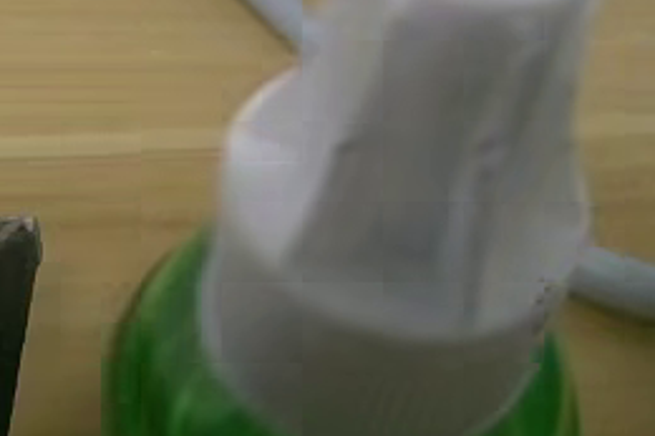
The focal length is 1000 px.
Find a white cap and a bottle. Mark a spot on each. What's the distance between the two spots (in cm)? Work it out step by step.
White cap: at (399, 238), depth ≈ 6.1 cm
Bottle: at (343, 407), depth ≈ 7.1 cm
Gap in the image plane ≈ 1.3 cm
Depth gap = 7.1 − 6.1 = 1.0 cm
Distance = √(gap in the image plane² + depth gap²) = √(1.3² + 1.0²) = 1.6 cm
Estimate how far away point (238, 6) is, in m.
0.153
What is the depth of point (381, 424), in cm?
7.3
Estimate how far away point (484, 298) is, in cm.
6.4
